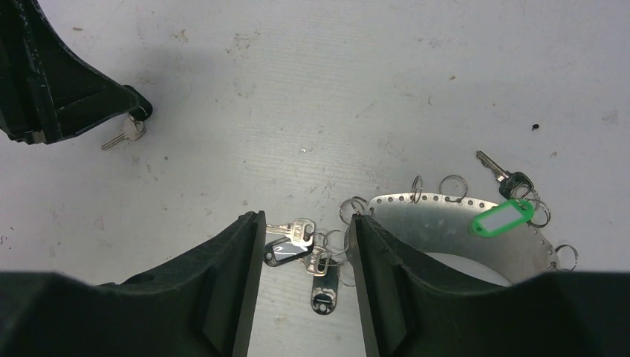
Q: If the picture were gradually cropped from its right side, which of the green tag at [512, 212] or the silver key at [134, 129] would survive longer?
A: The silver key.
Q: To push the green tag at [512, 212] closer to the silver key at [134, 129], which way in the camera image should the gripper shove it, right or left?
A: Left.
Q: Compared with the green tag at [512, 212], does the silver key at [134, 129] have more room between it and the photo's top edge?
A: No.
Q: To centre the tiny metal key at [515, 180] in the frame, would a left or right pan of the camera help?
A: Right.
